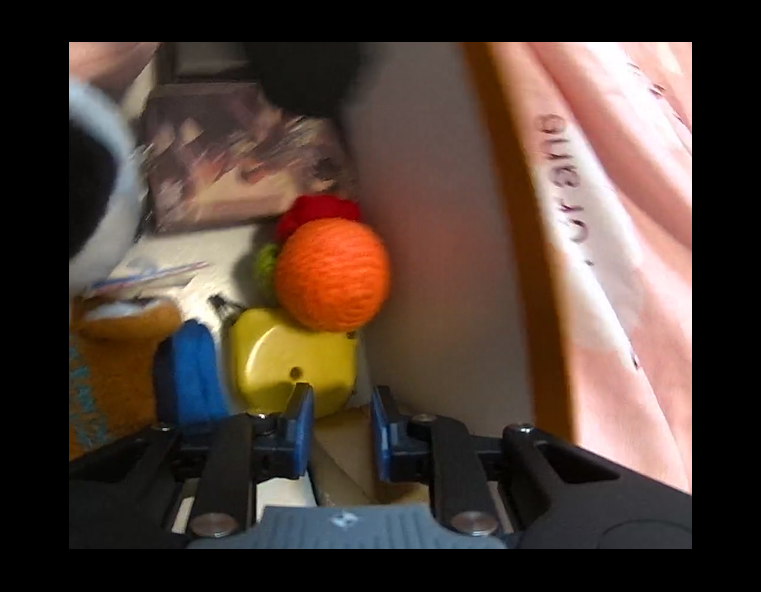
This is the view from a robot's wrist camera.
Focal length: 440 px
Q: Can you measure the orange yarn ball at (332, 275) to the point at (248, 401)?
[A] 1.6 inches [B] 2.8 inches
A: B
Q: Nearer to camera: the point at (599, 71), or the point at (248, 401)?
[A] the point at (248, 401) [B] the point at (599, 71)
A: A
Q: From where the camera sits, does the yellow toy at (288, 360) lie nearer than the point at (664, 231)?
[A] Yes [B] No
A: A
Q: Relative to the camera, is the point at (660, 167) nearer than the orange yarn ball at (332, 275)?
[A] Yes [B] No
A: B
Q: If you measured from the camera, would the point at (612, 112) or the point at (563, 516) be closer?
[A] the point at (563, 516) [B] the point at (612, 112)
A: A
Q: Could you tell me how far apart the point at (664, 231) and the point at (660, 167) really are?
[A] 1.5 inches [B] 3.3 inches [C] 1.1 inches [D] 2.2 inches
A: D
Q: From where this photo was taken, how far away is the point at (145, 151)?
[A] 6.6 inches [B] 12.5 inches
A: A
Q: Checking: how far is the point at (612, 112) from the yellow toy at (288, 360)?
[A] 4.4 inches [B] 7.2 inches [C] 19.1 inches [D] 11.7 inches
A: D
